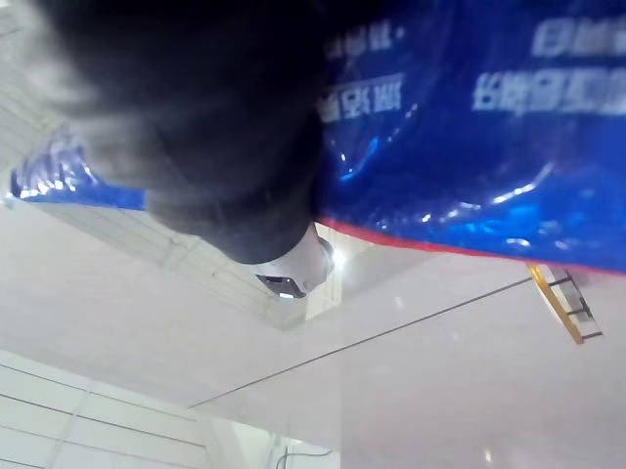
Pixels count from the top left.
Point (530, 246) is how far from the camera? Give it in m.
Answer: 0.066 m, roughly.
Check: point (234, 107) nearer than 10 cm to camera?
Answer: Yes.
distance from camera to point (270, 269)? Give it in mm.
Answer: Looks like 98 mm.
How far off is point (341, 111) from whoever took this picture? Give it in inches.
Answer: The depth is 2.9 in.
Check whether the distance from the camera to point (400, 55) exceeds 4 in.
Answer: No.
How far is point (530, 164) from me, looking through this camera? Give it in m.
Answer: 0.055 m from the camera.
